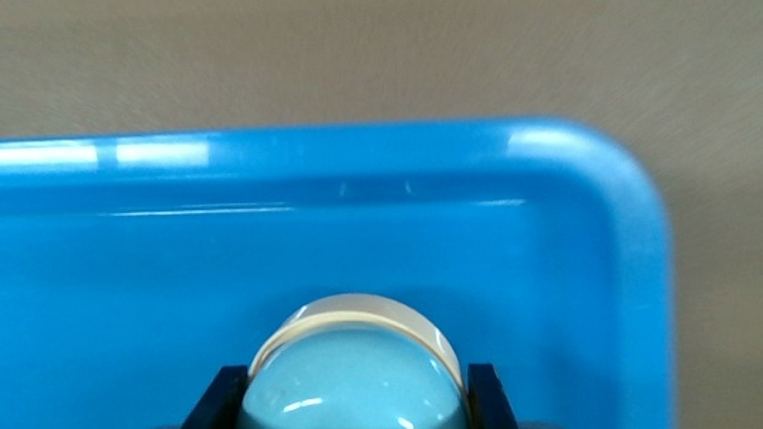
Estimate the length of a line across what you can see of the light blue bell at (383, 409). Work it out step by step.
Real span ≈ 5.5 cm
Endpoints: (239, 409), (469, 409)
Apparent span = 469 - 239 = 230 px
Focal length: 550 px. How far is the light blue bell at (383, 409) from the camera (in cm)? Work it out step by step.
Depth = focal length · real span / apparent span = 550 · 5.5 / 230 = 13.2 cm
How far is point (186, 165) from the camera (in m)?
0.150
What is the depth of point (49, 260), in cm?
18.7
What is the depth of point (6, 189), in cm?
15.5
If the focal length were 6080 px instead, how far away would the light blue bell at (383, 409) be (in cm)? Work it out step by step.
Depth = focal length · real span / apparent span = 6080 · 5.5 / 230 = 145.4 cm
